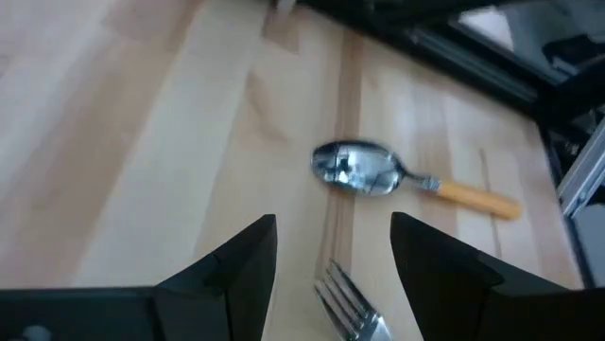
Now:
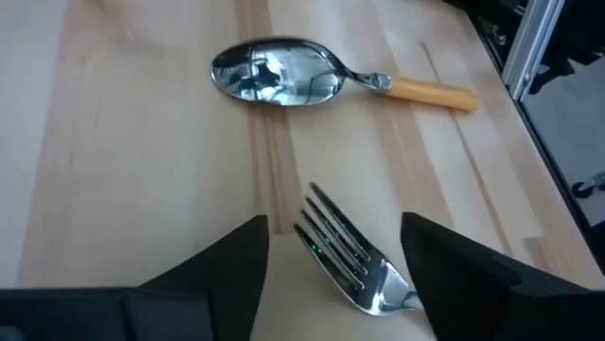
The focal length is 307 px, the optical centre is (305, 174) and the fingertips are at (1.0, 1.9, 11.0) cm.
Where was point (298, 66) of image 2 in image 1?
[369, 164]
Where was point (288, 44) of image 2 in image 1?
[365, 147]
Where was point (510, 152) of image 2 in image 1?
[543, 258]
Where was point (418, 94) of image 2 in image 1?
[463, 197]
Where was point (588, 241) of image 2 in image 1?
out of view
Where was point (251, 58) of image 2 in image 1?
[338, 153]
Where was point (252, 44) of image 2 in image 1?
[340, 144]
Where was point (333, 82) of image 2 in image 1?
[394, 179]
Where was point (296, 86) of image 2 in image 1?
[365, 178]
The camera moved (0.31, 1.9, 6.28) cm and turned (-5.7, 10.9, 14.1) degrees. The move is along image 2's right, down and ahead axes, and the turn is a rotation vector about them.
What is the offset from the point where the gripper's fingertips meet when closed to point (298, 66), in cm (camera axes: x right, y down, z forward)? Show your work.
Match in image 1: (369, 164)
Lens distortion: small
With the camera's turn undone = (369, 164) rotated by (5.7, -10.9, -14.1) degrees = (303, 126)
Disparity in y = 126 - 66 = 60 px
Pixels from centre = 126 - 174 = -48 px
Depth = (focal length * move down - pixels from centre * move ahead) / disparity = (307 * 1.9 - (-48) * 6.28) / 60 = (583.3 - (-301.44)) / 60 = 884.74 / 60 = 14.7 cm
Right of the camera = (x - centre x) * depth / focal length = (298 - 305) * 14.7 / 307 = -0.3 cm
Down from the camera = (y - centre y) * depth / focal length = (66 - 174) * 14.7 / 307 = -5.2 cm
From the fingertips = (right, down, depth) - fingertips = (-0.3, -5.2, 14.7) - (1.0, 1.9, 11.0) = (-1.3, -7.1, 3.7) cm
Between the fingers? no
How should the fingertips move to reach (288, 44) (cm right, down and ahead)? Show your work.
Match in image 1: (365, 147)
Lens distortion: small
With the camera's turn undone = (365, 147) rotated by (5.7, -10.9, -14.1) degrees = (295, 110)
Disparity in y = 110 - 44 = 66 px
Pixels from centre = 110 - 174 = -64 px
Depth = (focal length * move down - pixels from centre * move ahead) / disparity = (307 * 1.9 - (-64) * 6.28) / 66 = (583.3 - (-401.92)) / 66 = 985.22 / 66 = 14.9 cm
Right of the camera = (x - centre x) * depth / focal length = (288 - 305) * 14.9 / 307 = -0.8 cm
Down from the camera = (y - centre y) * depth / focal length = (44 - 174) * 14.9 / 307 = -6.3 cm
From the fingertips = (right, down, depth) - fingertips = (-0.8, -6.3, 14.9) - (1.0, 1.9, 11.0) = (-1.8, -8.2, 3.9) cm
Between the fingers? no
